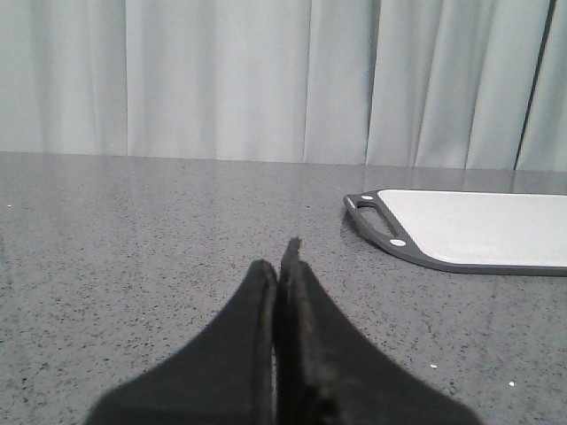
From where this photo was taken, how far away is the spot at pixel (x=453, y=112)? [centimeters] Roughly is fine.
Looks like 78 centimeters.
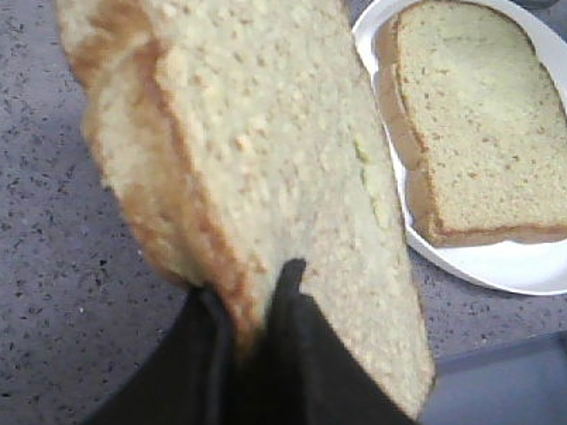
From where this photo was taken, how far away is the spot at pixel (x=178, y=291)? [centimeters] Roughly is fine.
Looks like 29 centimeters.
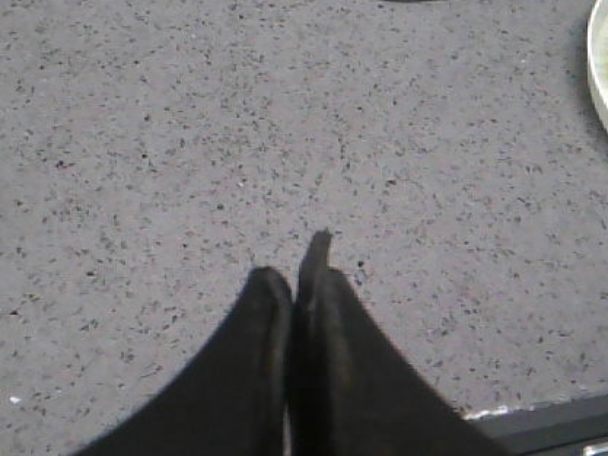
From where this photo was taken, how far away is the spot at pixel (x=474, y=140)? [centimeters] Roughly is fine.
Looks like 32 centimeters.
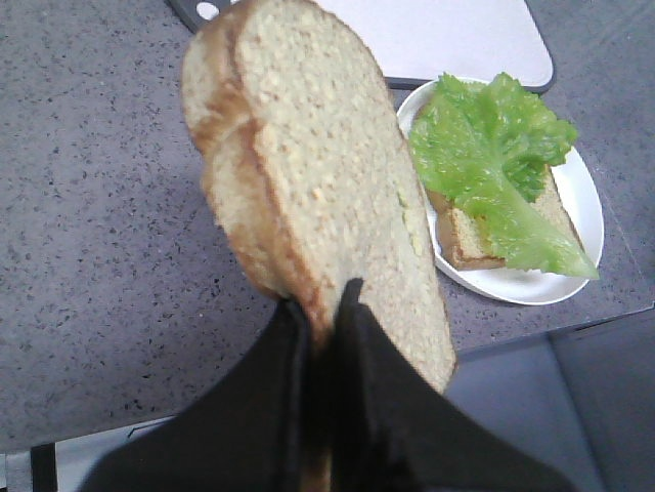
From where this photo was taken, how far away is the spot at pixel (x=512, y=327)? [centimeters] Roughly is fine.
Looks like 34 centimeters.
